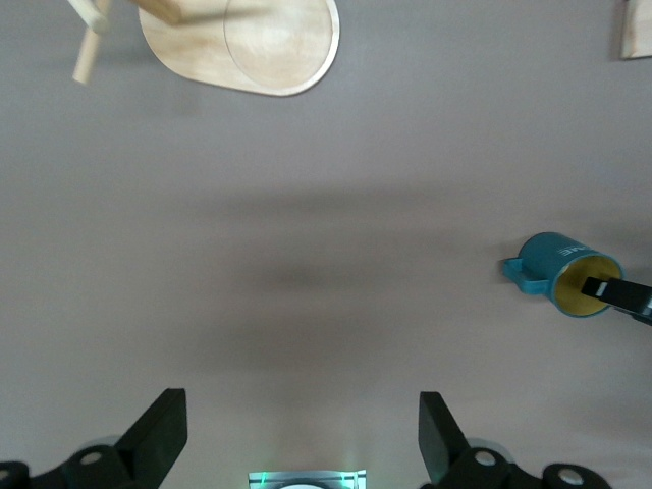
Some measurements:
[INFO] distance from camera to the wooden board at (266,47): 0.440 m
